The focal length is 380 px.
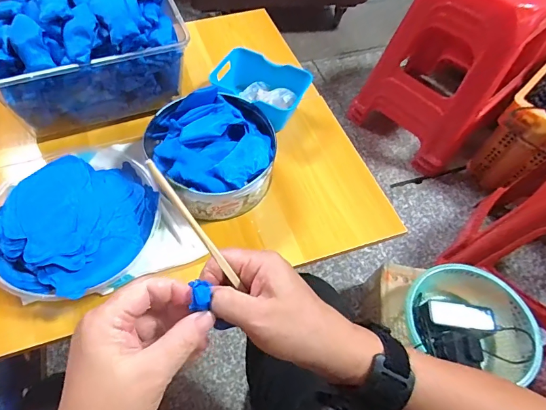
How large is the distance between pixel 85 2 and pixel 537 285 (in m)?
1.214

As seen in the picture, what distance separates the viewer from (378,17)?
1.530 metres

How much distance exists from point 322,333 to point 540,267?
1070mm

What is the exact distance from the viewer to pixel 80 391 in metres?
0.226

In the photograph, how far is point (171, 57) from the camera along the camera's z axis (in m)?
0.559

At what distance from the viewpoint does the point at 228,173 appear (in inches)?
19.67

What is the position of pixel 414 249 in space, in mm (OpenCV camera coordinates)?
(377, 121, 1102)

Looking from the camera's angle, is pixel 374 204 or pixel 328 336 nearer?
pixel 328 336

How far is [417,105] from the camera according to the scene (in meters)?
1.117

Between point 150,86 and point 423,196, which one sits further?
point 423,196

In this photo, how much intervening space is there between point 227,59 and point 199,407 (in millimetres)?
733

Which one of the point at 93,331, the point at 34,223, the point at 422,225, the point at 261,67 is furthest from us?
the point at 422,225

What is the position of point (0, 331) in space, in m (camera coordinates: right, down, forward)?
(-0.332, 0.155, 0.428)

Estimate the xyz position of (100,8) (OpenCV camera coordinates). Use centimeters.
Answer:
(-24.3, -27.6, 49.6)

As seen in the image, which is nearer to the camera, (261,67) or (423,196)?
(261,67)

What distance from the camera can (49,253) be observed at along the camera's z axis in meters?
0.438

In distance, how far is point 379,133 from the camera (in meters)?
1.313

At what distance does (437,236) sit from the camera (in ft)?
3.715

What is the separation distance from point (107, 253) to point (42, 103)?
0.861 feet

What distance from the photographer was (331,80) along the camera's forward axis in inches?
56.39

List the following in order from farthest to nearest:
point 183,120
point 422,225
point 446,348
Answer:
point 422,225 → point 446,348 → point 183,120

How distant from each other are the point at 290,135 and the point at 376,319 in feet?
1.530

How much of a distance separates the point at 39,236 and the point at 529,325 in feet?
2.844
